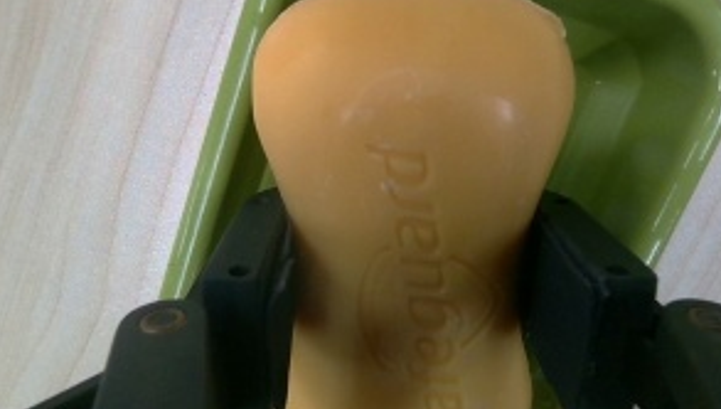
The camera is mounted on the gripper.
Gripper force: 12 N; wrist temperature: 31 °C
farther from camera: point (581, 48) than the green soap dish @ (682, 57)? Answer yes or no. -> yes
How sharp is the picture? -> Slightly soft and a bit grainy
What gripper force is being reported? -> The reported gripper force is 12 N.
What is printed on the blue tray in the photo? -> The tray is green, not blue, and no printing can be seen on it.
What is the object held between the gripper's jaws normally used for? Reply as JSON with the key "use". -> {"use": "washing hands or body"}
